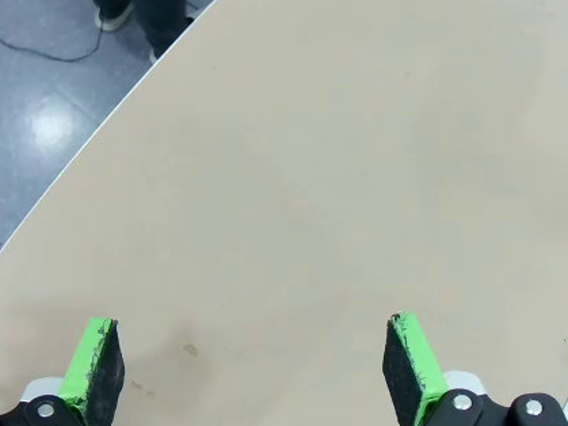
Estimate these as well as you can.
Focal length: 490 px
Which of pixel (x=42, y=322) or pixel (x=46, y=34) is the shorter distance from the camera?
pixel (x=42, y=322)

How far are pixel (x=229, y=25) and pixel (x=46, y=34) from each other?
43.2 inches

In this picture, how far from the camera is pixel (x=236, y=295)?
16.7 inches

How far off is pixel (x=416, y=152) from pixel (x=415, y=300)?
5.8 inches

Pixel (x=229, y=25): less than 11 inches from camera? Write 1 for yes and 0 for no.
0

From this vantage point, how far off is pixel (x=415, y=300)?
18.1 inches

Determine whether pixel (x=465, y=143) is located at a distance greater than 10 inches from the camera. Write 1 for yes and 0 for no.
1

